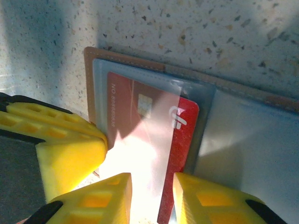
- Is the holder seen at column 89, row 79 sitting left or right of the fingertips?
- My answer: left.
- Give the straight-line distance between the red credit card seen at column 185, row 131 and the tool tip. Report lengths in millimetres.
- 34 millimetres away.
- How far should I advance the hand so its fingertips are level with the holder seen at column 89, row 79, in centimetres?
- About 5 centimetres along the axis.
